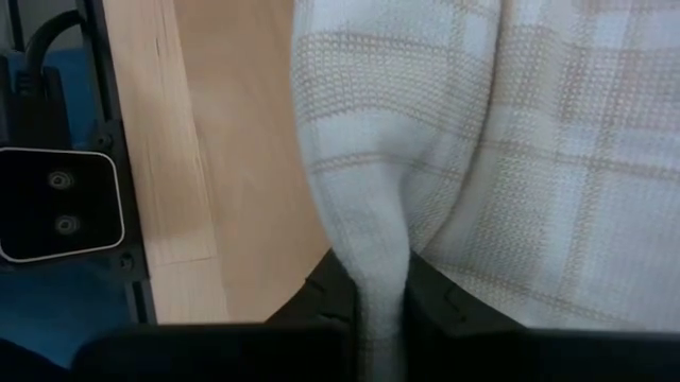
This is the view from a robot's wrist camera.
From where this photo was taken, how far away is the spot at (517,305)?
A) 15.9 cm
B) 10.0 cm
B
Guess how far the spot at (106,79) is from the lens.
A) 16.2 cm
B) 8.6 cm
A
Depth estimate for the spot at (503,99), please.
A) 9.6 cm
B) 17.1 cm
A
